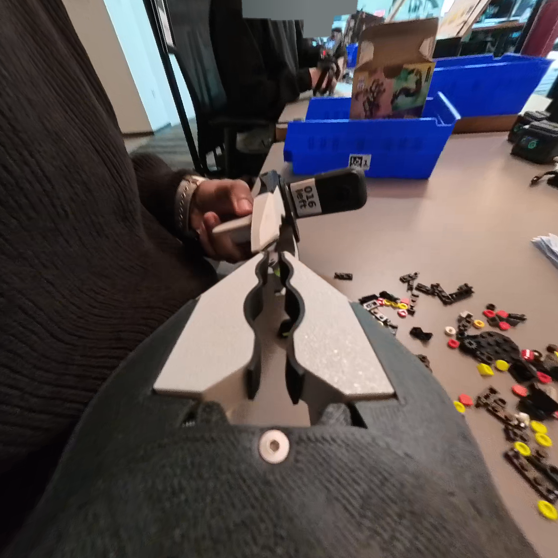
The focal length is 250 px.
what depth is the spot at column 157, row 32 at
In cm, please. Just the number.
63.4
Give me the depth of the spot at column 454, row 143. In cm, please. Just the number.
59.1
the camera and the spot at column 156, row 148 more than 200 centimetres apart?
Yep.
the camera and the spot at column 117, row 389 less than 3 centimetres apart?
Nope.
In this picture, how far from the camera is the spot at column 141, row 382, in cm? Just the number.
6.6
